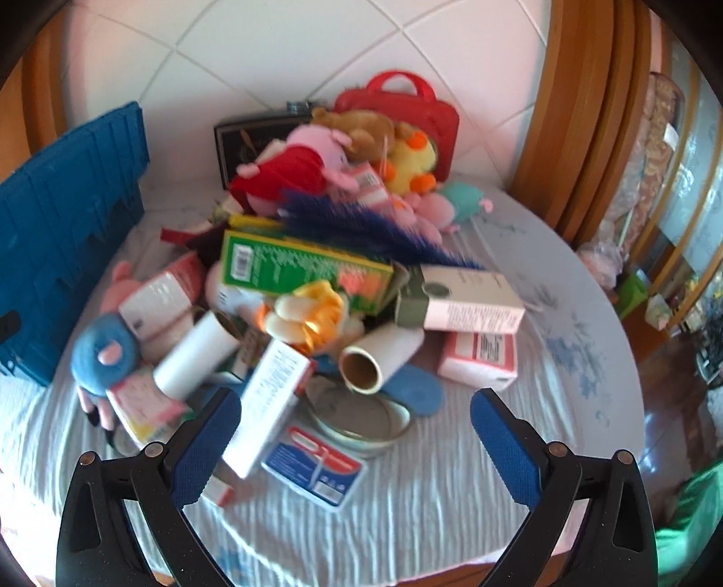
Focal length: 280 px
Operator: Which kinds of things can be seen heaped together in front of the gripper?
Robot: There are plush toys, small cardboard boxes, cardboard tubes, a round tin and a fuzzy strip.
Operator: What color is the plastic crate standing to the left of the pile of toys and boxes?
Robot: Blue
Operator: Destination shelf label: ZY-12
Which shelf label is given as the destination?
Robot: Shelf ZY-12
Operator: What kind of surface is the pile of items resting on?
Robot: A cloth-covered round table
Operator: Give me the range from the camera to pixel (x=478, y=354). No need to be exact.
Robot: approximately 286 mm
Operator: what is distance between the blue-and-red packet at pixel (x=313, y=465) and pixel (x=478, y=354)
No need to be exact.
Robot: approximately 206 mm
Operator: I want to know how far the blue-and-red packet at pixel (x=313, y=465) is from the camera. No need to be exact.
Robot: approximately 223 mm
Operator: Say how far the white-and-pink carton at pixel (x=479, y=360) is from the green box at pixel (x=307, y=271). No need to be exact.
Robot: approximately 202 mm
